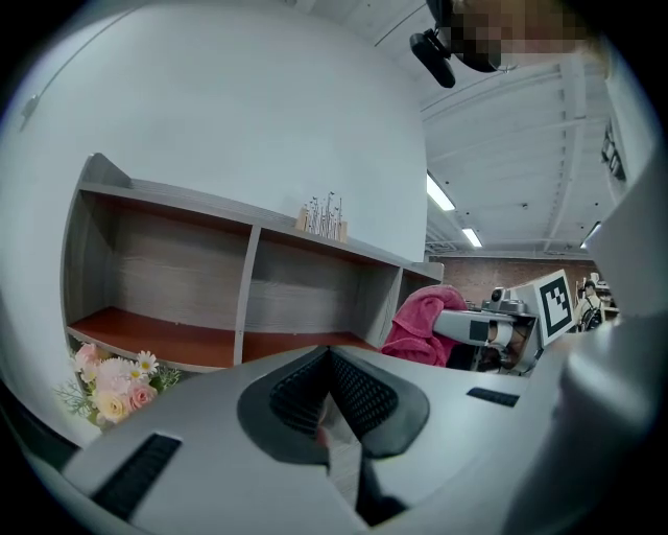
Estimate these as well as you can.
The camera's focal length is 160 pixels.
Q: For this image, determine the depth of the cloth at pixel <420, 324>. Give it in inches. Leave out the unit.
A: 5.7
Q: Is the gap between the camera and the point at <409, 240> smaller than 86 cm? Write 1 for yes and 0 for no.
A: 1
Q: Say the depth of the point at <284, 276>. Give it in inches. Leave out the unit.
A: 13.7
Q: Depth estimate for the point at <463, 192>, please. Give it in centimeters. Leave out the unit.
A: 214.2
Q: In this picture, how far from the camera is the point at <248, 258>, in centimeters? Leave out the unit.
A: 19.1
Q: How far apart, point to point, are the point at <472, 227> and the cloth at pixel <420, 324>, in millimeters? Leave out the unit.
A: 4816
